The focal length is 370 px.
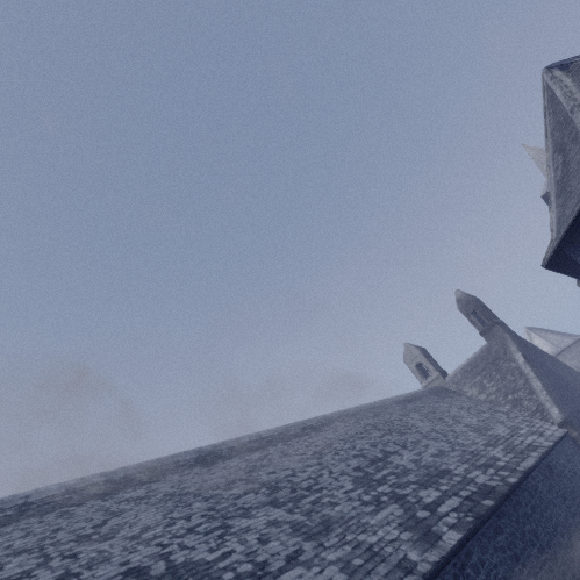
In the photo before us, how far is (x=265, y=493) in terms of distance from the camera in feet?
33.3

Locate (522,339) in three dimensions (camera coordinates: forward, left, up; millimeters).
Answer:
(23740, -15372, -3358)

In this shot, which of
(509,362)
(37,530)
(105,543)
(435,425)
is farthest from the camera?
(509,362)

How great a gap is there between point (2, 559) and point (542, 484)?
47.9ft

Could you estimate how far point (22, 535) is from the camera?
8223 millimetres

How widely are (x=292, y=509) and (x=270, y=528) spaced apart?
3.37ft

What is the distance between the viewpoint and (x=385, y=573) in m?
6.53

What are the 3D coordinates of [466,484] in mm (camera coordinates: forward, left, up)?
(10295, -5154, -5666)

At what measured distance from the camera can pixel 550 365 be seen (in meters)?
22.8

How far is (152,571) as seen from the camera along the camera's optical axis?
22.3ft

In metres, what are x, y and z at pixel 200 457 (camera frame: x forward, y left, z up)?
(12.95, 3.13, -5.95)

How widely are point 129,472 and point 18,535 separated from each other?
11.3 feet

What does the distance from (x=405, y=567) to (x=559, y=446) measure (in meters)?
11.9

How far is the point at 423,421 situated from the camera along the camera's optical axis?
17099 mm

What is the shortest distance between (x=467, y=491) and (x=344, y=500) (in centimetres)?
352

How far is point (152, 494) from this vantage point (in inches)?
404

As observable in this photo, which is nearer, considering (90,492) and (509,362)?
(90,492)

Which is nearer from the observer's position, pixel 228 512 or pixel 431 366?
pixel 228 512

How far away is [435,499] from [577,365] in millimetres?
38562

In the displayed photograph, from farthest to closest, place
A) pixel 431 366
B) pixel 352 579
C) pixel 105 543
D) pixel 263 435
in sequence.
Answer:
pixel 431 366, pixel 263 435, pixel 105 543, pixel 352 579

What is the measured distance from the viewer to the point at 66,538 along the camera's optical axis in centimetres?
803

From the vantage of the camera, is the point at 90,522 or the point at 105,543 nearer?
the point at 105,543

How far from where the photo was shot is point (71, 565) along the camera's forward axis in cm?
705
